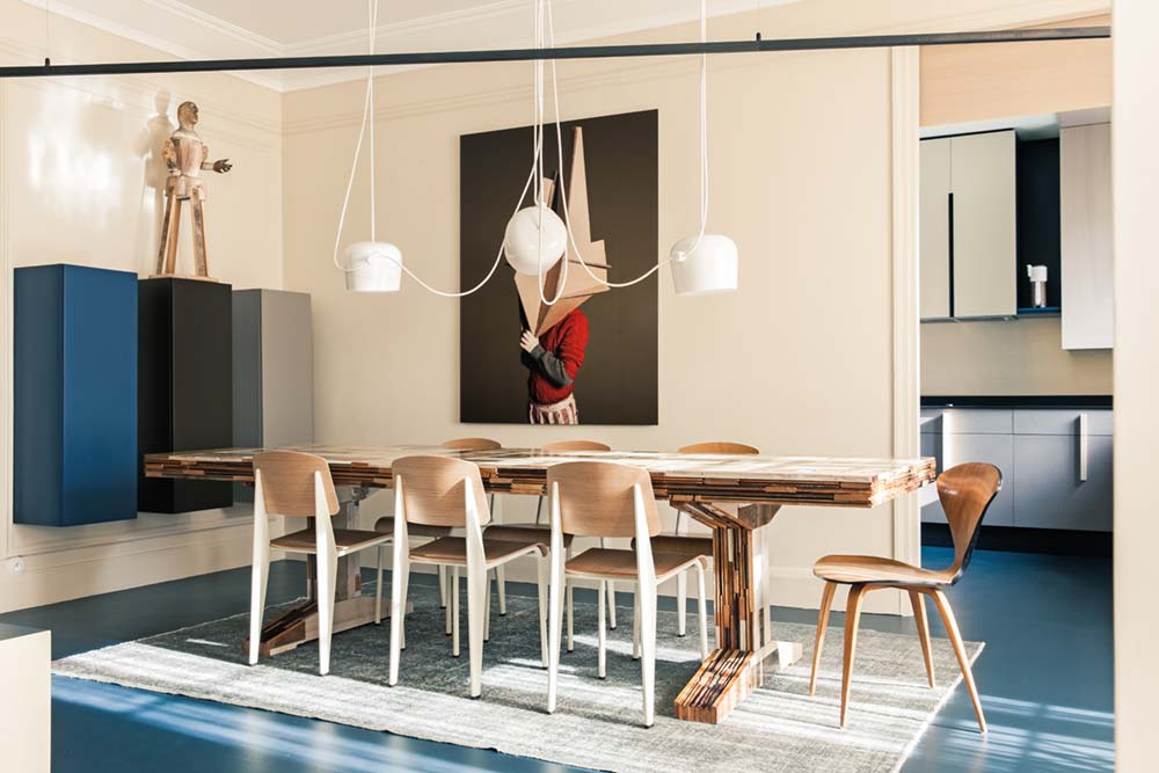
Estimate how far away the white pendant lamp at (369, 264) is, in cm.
435.5
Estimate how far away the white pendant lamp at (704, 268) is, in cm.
386.7
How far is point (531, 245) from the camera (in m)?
4.078
